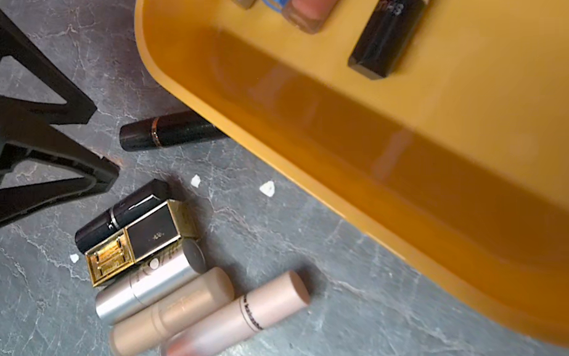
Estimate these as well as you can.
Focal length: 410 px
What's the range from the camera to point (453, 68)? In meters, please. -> 0.220 meters
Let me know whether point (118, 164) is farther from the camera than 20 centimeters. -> yes
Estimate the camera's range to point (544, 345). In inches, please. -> 7.9 inches
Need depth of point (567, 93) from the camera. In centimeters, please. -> 20.6 centimeters
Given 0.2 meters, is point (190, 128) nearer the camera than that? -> no
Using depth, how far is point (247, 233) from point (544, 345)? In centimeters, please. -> 13.4 centimeters
